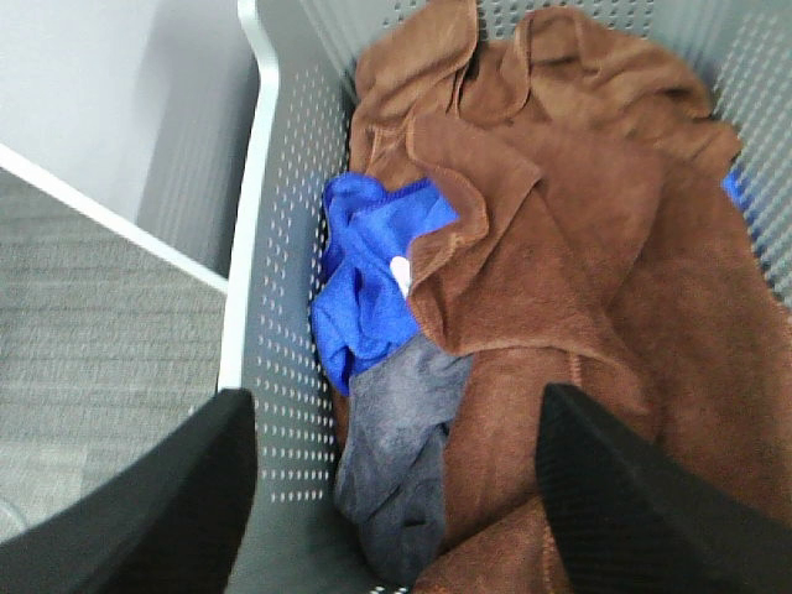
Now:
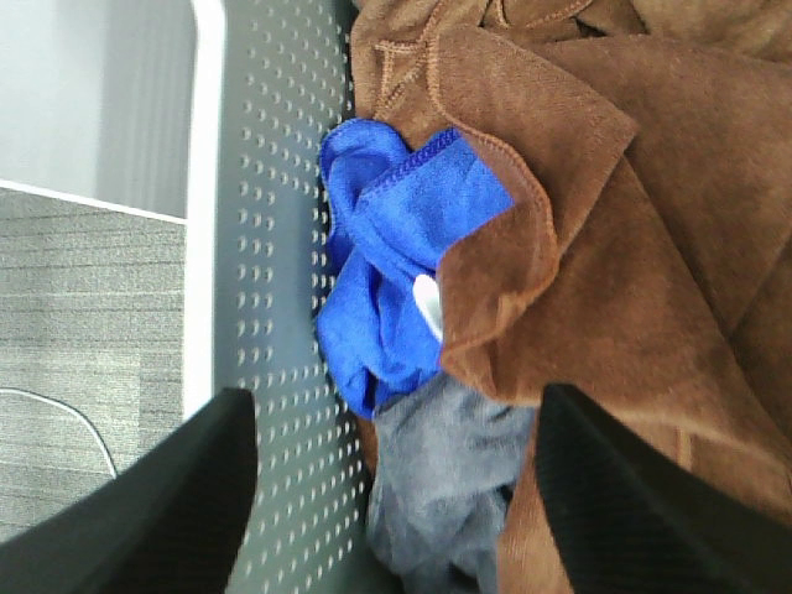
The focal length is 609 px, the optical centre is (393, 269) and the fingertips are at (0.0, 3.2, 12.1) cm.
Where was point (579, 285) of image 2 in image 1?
[504, 268]
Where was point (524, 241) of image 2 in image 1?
[467, 230]
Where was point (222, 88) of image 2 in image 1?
[272, 125]
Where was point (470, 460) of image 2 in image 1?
[424, 401]
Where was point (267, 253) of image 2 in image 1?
[284, 258]
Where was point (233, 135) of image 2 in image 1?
[273, 162]
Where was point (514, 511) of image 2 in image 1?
[455, 426]
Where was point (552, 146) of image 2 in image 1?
[488, 180]
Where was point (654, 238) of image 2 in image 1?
[552, 237]
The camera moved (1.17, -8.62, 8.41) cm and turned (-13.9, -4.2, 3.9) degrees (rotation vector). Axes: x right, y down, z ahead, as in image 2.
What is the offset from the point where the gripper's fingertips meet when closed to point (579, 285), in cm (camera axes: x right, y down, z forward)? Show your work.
In image 1: (504, 268)
Lens distortion: small
With the camera's turn undone = (504, 268) rotated by (13.9, 4.2, -3.9) degrees = (550, 106)
Parallax in y = 106 − 285 = -179 px
Pixels from centre = 106 − 269 = -163 px
Depth = (focal length × move down − pixels from centre × move ahead) ÷ parallax = (609 × (-8.62) − (-163) × 8.41) ÷ (-179) = (-5249.58 − (-1370.83)) ÷ (-179) = -3878.75 ÷ (-179) = 21.7 cm
Right of the camera = (x − centre x) × depth ÷ focal length = (579 − 393) × 21.7 ÷ 609 = 6.6 cm
Down from the camera = (y − centre y) × depth ÷ focal length = (285 − 269) × 21.7 ÷ 609 = 0.6 cm
From the fingertips = (right, down, depth) − fingertips = (6.6, 0.6, 21.7) − (0.0, 3.2, 12.1) = (6.6, -2.6, 9.6) cm
Between the fingers? no
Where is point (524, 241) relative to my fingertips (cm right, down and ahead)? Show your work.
In image 1: (467, 230)
Lens distortion: small
With the camera's turn undone = (467, 230) rotated by (13.9, 4.2, -3.9) degrees = (509, 68)
Parallax in y = 68 − 241 = -173 px
Pixels from centre = 68 − 269 = -201 px
Depth = (focal length × move down − pixels from centre × move ahead) ÷ parallax = (609 × (-8.62) − (-201) × 8.41) ÷ (-173) = (-5249.58 − (-1690.41)) ÷ (-173) = -3559.17 ÷ (-173) = 20.6 cm
Right of the camera = (x − centre x) × depth ÷ focal length = (524 − 393) × 20.6 ÷ 609 = 4.4 cm
Down from the camera = (y − centre y) × depth ÷ focal length = (241 − 269) × 20.6 ÷ 609 = -0.9 cm
From the fingertips = (right, down, depth) − fingertips = (4.4, -0.9, 20.6) − (0.0, 3.2, 12.1) = (4.4, -4.1, 8.5) cm
Between the fingers? no
